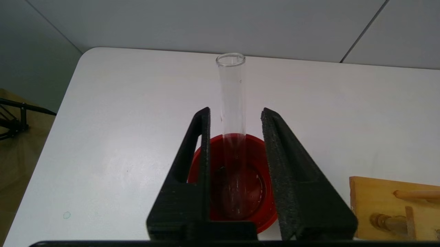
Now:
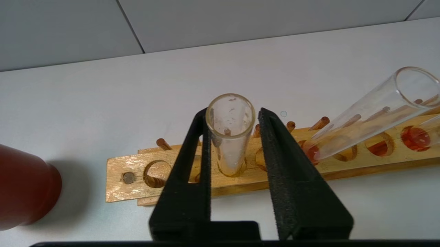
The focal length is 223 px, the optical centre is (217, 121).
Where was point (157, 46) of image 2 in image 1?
[362, 58]
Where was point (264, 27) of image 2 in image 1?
out of view
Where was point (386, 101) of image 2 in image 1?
moved
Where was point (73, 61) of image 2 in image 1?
[261, 55]
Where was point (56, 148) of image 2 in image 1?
hidden
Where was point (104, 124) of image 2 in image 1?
[301, 134]
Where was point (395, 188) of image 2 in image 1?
out of view
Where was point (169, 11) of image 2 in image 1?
[422, 29]
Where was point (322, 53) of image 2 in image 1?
out of view
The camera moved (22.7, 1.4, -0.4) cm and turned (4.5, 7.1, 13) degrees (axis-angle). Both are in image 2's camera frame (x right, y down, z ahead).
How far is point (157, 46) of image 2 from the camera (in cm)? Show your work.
In image 1: (362, 58)
Lens distortion: small
Corrected for the turn = (362, 58) rotated by (-4.5, -7.1, -13) degrees = (309, 55)
Shift in x = 309 - 157 = 152 px
Pixels from centre = 309 - 217 = 92 px
Depth = (focal length * move right - pixels from centre * move ahead) / shift = (223 * 22.7 - 92 * (-0.4)) / 152 = (5062.1 - (-36.8)) / 152 = 5098.9 / 152 = 33.5 cm
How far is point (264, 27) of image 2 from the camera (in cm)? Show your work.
In image 1: out of view, so can't triangulate
Estimated depth ~ 32.2 cm
